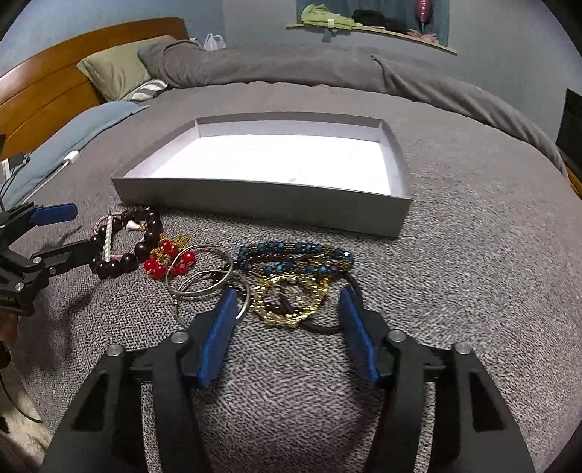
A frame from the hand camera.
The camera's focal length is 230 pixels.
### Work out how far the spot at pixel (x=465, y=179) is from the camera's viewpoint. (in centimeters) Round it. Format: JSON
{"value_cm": 22}

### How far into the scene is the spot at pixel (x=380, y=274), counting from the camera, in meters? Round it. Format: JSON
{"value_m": 0.14}

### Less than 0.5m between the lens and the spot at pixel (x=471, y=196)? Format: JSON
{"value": true}

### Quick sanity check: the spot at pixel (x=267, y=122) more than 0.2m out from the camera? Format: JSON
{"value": true}

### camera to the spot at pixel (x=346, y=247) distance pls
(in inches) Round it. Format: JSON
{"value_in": 6}

